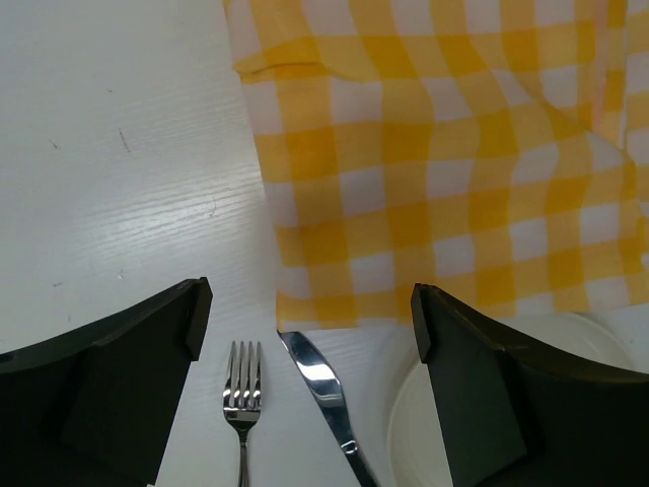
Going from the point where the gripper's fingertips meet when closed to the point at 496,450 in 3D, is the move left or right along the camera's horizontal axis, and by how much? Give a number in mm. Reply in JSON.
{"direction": "right", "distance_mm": 42}

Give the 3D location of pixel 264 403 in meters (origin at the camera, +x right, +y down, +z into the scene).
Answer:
(-0.046, 0.118, 0.301)

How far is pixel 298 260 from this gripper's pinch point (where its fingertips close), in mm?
84

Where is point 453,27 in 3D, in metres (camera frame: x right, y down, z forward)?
(0.074, -0.125, 0.225)

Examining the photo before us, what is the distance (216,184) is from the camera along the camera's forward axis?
0.869ft

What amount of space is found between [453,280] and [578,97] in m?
0.14

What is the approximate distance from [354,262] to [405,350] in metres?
0.10

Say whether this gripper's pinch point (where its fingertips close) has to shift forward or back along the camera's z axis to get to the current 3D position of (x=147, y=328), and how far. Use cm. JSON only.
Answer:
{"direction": "back", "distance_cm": 4.3}

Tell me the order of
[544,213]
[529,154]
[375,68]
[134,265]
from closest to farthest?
[375,68], [529,154], [544,213], [134,265]

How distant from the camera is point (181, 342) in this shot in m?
0.13

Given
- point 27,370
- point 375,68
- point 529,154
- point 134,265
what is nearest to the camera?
point 27,370

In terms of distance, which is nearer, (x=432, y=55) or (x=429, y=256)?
(x=432, y=55)

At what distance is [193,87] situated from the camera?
0.25 meters

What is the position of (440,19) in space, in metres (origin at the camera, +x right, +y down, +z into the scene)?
(0.066, -0.129, 0.224)

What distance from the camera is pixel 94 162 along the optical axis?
0.26m

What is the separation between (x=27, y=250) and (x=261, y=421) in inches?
7.99

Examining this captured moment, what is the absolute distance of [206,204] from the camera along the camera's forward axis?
0.876 feet

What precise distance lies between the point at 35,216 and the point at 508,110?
0.30 metres

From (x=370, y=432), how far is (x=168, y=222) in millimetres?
220

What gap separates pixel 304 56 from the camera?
0.19 m

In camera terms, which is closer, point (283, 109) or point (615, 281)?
point (283, 109)

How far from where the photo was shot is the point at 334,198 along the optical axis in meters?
0.22

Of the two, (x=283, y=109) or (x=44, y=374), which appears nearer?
(x=44, y=374)

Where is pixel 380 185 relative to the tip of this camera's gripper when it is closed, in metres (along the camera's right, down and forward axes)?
(0.037, -0.051, 0.072)

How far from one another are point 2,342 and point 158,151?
176 millimetres

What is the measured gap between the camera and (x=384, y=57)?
20.1cm

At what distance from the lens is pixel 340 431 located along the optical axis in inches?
12.18
